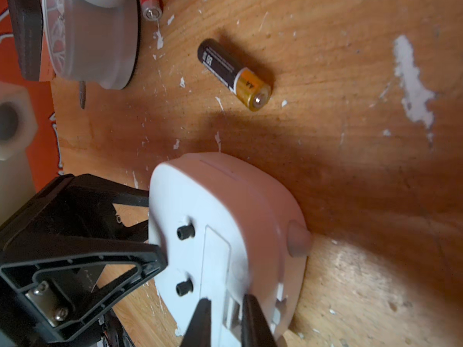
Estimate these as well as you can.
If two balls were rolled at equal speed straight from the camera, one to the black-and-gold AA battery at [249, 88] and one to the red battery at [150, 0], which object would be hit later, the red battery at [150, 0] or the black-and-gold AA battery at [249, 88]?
the red battery
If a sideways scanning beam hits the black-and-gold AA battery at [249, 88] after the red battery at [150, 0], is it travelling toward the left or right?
right
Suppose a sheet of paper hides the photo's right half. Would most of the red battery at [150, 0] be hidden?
no
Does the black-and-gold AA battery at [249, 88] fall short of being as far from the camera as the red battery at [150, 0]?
yes
